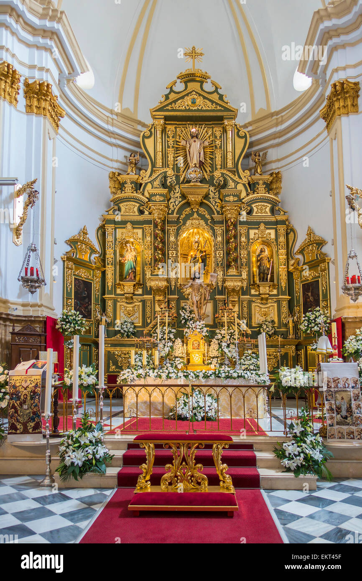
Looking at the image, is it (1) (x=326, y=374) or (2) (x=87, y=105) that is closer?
(1) (x=326, y=374)

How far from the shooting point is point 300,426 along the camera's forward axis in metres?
6.84

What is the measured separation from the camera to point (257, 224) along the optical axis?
57.7ft

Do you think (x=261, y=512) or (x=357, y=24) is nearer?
(x=261, y=512)

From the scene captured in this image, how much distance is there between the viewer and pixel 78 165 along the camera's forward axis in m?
16.6

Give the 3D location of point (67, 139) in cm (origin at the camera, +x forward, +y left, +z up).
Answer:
(1575, 403, 534)

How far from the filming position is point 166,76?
20.2m

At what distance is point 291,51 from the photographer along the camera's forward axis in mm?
17688

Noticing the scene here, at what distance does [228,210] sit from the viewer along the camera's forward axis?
669 inches

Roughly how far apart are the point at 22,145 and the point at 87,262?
4.95m

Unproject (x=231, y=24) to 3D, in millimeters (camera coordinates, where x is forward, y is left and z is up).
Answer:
(19375, -2194, 11572)

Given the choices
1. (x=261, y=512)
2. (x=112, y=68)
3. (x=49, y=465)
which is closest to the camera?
(x=261, y=512)

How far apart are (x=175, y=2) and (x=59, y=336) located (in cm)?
1576

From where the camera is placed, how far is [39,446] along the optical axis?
7051 mm

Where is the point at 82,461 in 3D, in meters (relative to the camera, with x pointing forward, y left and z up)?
(6.30, 1.39, -2.42)

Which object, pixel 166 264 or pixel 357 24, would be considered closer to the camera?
pixel 357 24

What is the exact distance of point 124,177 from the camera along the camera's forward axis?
18.2 meters

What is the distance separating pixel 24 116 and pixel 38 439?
30.6 ft

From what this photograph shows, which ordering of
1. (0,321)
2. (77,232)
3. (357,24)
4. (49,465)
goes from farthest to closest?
(77,232) → (357,24) → (0,321) → (49,465)

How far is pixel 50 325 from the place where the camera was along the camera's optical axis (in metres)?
12.3

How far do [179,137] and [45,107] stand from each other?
6657 millimetres

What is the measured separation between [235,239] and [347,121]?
5.81m

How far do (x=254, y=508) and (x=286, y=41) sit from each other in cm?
1800
